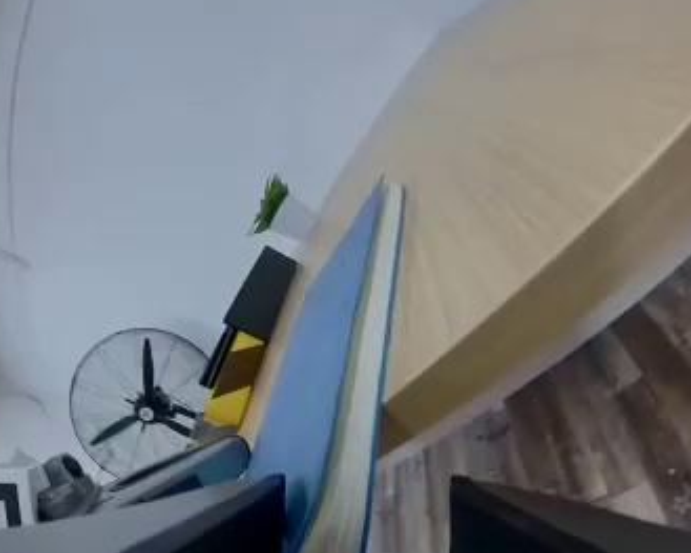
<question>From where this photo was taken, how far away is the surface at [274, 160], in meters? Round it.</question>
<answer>The camera is 1.03 meters from the surface at [274, 160].</answer>
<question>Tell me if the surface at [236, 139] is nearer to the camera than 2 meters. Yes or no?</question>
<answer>yes</answer>
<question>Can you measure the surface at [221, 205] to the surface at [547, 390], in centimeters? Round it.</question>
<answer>My estimate is 122 centimeters.</answer>
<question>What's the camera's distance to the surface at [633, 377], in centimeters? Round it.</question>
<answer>Roughly 55 centimeters.</answer>
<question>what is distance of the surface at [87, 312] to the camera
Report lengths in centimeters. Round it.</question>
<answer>Its depth is about 147 centimeters.</answer>
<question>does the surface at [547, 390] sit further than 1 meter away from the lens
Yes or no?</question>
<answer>no</answer>
